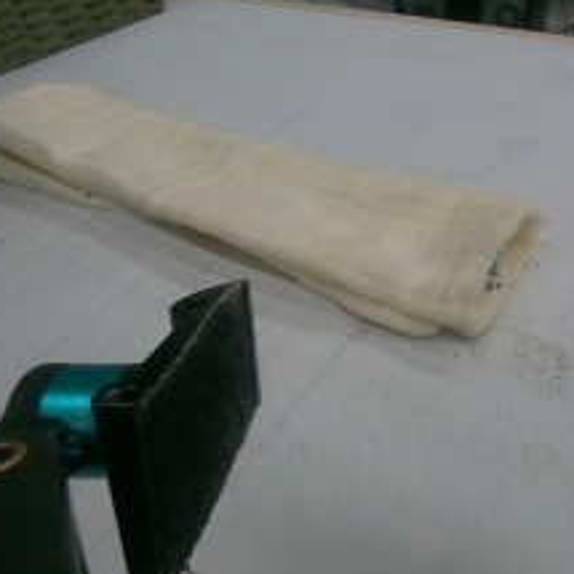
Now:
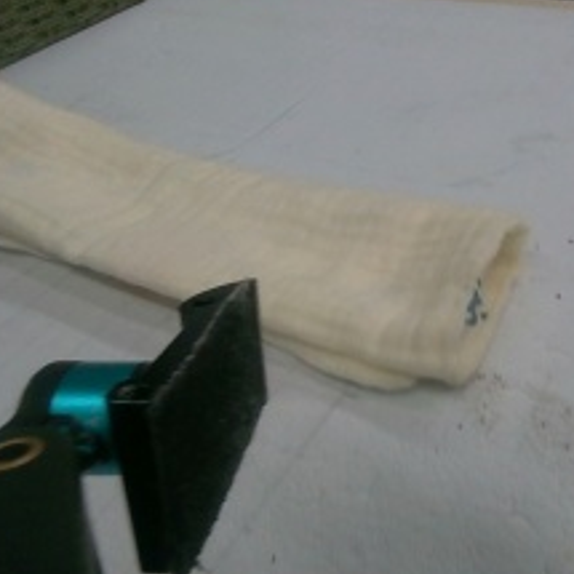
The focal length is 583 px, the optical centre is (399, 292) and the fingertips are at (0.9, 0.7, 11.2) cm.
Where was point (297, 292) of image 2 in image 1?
[347, 248]
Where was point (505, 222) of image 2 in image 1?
[525, 209]
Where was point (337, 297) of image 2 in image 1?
[380, 256]
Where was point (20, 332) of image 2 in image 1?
[84, 268]
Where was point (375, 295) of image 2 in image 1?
[410, 258]
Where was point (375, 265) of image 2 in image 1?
[411, 236]
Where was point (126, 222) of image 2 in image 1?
[200, 185]
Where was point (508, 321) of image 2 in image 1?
[517, 289]
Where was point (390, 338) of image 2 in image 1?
[422, 292]
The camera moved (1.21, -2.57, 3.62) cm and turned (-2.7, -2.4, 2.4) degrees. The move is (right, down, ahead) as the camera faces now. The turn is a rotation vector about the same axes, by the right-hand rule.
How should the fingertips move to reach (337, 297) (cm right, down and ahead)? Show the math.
In image 1: (380, 256)
Lens distortion: small
With the camera's turn undone = (380, 256) rotated by (2.7, 2.4, -2.4) degrees = (402, 229)
Parallax in y = 229 − 297 = -68 px
Pixels from centre = 229 − 292 = -63 px
Depth = (focal length × move down − pixels from centre × move ahead) / parallax = (583 × (-2.57) − (-63) × 3.62) / (-68) = (-1498.31 − (-228.06)) / (-68) = -1270.25 / (-68) = 18.7 cm
Right of the camera = (x − centre x) × depth / focal length = (337 − 399) × 18.7 / 583 = -2.0 cm
Down from the camera = (y − centre y) × depth / focal length = (297 − 292) × 18.7 / 583 = 0.2 cm
From the fingertips = (right, down, depth) − fingertips = (-2.0, 0.2, 18.7) − (0.9, 0.7, 11.2) = (-2.9, -0.5, 7.5) cm
If I closed now, would that point be between the fingertips? no
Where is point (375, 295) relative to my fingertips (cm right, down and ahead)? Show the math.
In image 1: (410, 258)
Lens distortion: small
With the camera's turn undone = (410, 258) rotated by (2.7, 2.4, -2.4) degrees = (433, 229)
Parallax in y = 229 − 295 = -66 px
Pixels from centre = 229 − 292 = -63 px
Depth = (focal length × move down − pixels from centre × move ahead) / parallax = (583 × (-2.57) − (-63) × 3.62) / (-66) = (-1498.31 − (-228.06)) / (-66) = -1270.25 / (-66) = 19.2 cm
Right of the camera = (x − centre x) × depth / focal length = (375 − 399) × 19.2 / 583 = -0.8 cm
Down from the camera = (y − centre y) × depth / focal length = (295 − 292) × 19.2 / 583 = 0.1 cm
From the fingertips = (right, down, depth) − fingertips = (-0.8, 0.1, 19.2) − (0.9, 0.7, 11.2) = (-1.7, -0.6, 8.0) cm
If I closed now, would that point be between the fingertips? no
